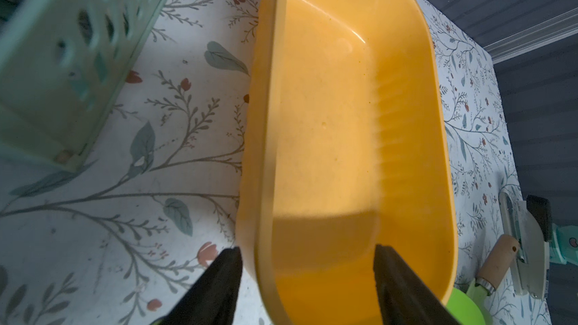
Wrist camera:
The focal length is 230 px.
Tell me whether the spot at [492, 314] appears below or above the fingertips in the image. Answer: below
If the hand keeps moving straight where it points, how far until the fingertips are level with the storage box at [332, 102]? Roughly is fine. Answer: approximately 0.14 meters
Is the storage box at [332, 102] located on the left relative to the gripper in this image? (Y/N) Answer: N
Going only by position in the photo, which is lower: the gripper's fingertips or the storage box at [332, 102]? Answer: the gripper's fingertips
